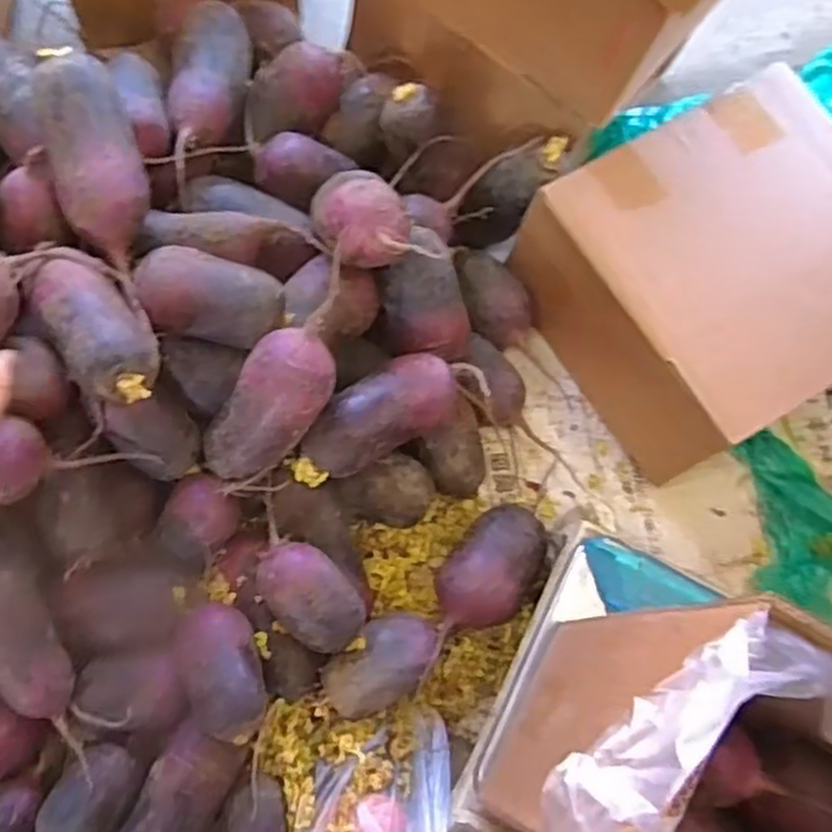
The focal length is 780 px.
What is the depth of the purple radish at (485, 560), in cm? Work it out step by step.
Edge pixels: (536, 516), (449, 628)
True span: about 11.9 cm
Span in pixels = sqrt((536 - 449)^2 + (628 - 516)^2) = 142 px
Depth = focal length * true span / span in pixels = 780 * 11.9 / 142 = 65.4 cm
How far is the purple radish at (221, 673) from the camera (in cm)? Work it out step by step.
Edge pixels: (204, 603), (238, 742)
True span: about 10.9 cm
Span in pixels = sqrt((238 - 204)^2 + (742 - 603)^2) = 143 px
Depth = focal length * true span / span in pixels = 780 * 10.9 / 143 = 59.5 cm
